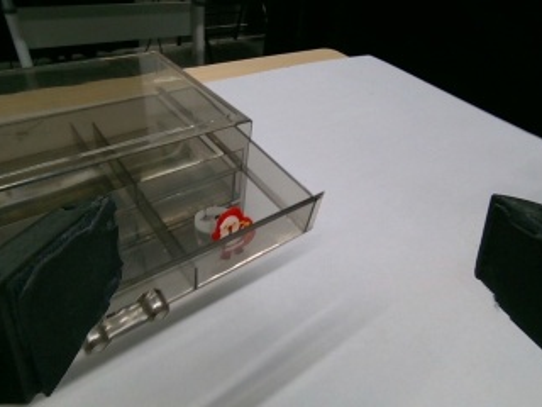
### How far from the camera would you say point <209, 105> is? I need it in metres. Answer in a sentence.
Seen from the camera, point <209, 105> lies at a depth of 0.245 m.

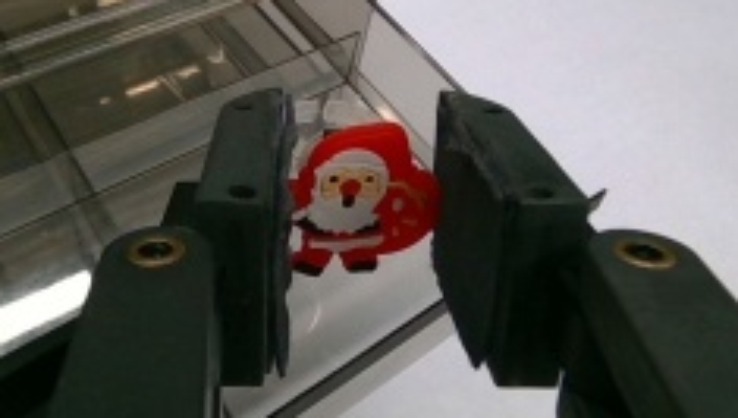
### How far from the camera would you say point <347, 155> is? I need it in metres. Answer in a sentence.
Seen from the camera, point <347, 155> lies at a depth of 0.100 m.

